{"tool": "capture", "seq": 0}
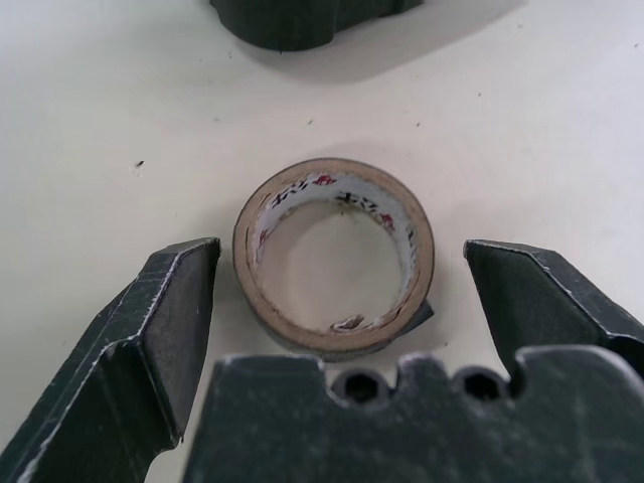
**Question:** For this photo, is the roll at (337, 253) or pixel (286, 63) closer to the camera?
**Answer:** the roll at (337, 253)

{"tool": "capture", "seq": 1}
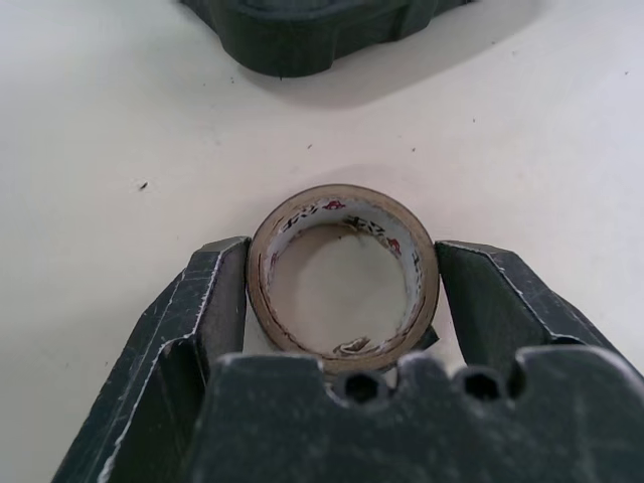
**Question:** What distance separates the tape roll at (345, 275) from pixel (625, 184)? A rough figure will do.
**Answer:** ~107 millimeters

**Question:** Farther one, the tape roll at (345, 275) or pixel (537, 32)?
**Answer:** pixel (537, 32)

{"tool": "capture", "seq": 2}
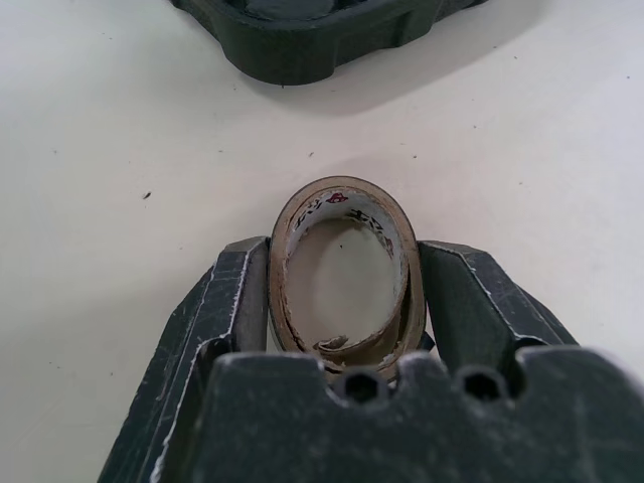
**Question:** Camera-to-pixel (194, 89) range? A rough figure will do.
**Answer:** ~143 millimeters

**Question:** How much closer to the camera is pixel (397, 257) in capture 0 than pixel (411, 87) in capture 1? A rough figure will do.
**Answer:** 35 millimeters

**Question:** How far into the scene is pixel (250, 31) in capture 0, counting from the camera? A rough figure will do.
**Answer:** ~131 millimeters

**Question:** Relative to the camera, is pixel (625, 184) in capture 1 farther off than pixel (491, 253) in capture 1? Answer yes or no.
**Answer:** yes

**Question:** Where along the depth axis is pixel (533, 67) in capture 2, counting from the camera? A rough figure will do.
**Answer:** ~157 millimeters

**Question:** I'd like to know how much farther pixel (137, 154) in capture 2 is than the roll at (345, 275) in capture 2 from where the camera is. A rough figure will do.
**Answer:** ~20 millimeters

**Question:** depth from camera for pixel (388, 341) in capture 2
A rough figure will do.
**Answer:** ~101 millimeters

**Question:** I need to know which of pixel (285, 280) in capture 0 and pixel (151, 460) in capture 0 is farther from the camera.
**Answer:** pixel (285, 280) in capture 0

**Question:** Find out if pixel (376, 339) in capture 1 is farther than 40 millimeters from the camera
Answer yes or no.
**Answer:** yes

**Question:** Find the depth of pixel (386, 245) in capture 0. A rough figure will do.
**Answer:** ~113 millimeters

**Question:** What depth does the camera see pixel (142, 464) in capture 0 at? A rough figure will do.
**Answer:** ~63 millimeters

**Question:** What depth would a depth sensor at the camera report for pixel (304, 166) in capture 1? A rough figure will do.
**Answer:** ~129 millimeters

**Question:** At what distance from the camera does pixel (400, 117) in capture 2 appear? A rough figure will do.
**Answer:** ~142 millimeters

